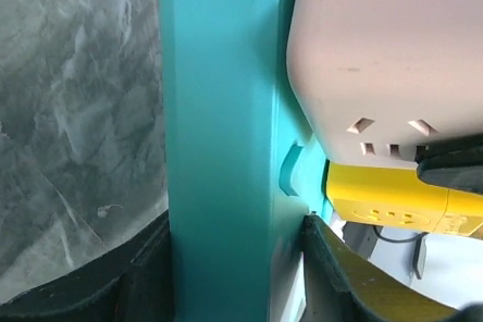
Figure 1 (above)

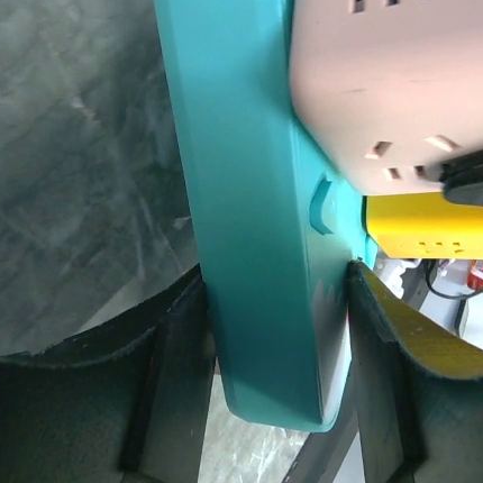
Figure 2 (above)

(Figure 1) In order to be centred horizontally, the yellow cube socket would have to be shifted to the left.
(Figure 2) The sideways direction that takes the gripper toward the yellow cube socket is right.
